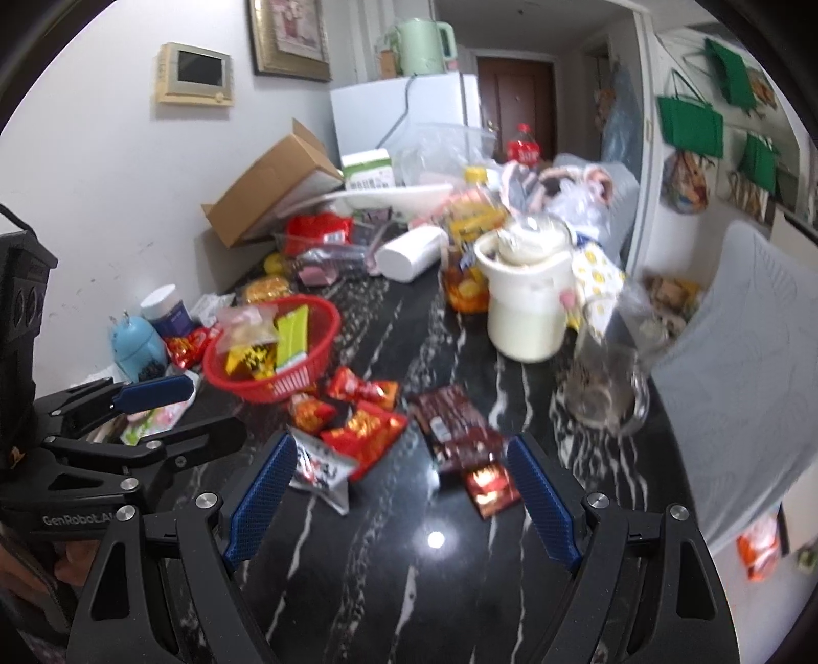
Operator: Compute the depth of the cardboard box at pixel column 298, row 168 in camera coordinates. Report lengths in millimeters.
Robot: 452
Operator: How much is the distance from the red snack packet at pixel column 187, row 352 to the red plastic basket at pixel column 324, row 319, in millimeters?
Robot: 235
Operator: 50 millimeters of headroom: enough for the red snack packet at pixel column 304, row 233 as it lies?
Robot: no
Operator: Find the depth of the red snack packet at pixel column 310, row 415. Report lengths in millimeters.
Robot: 286
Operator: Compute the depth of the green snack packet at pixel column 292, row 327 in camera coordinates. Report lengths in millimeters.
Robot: 400
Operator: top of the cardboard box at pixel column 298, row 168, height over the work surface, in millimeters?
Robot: 262
